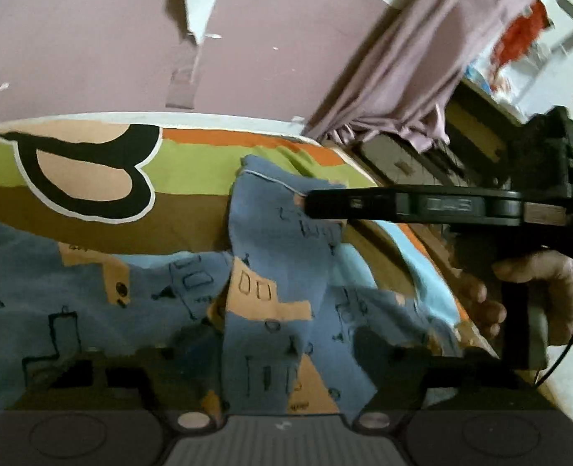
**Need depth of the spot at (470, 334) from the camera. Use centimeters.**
33.4 centimeters, roughly.

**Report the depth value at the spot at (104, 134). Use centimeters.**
Close to 24.6 centimeters.

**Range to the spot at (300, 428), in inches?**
Somewhere near 2.1 inches.

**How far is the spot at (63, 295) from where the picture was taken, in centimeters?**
Somewhere near 13.1 centimeters.

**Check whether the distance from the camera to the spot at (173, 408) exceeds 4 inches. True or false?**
false

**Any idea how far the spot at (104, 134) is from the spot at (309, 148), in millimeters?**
About 289 millimeters apart.

